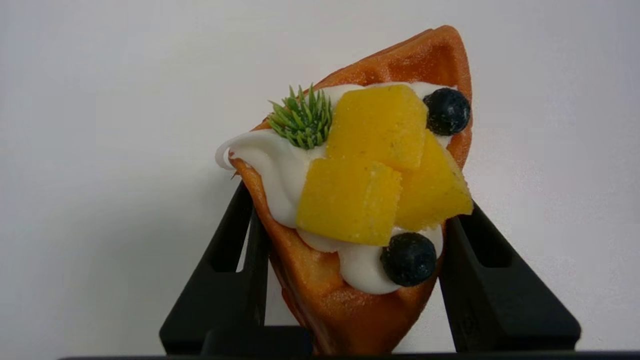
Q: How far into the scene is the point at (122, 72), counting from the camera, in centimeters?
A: 16 cm
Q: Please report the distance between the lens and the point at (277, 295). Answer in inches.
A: 6 in
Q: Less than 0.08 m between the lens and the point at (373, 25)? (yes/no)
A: no
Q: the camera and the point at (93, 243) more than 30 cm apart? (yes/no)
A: no
